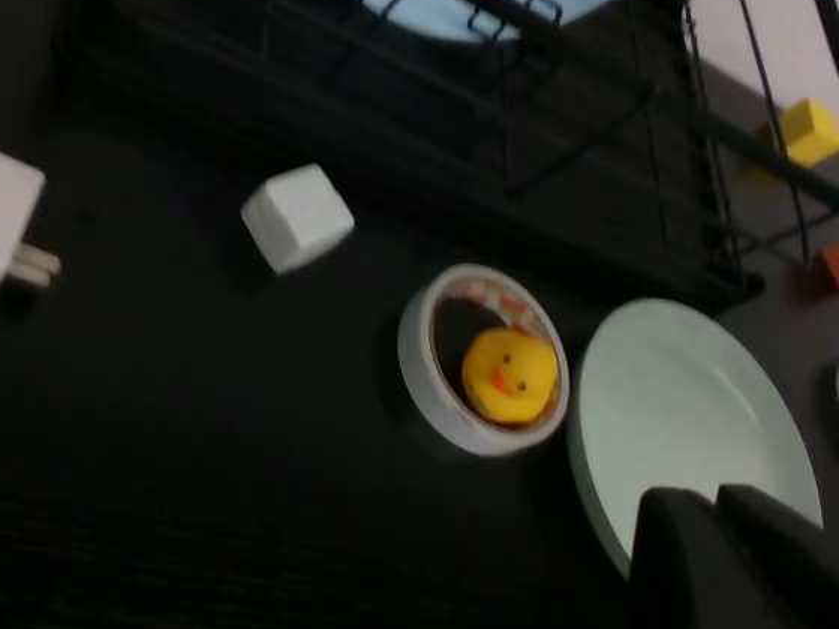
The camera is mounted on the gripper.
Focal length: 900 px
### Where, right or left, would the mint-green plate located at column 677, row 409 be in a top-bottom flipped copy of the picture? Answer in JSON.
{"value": "right"}

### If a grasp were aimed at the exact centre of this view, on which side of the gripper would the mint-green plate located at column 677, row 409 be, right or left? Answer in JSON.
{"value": "right"}

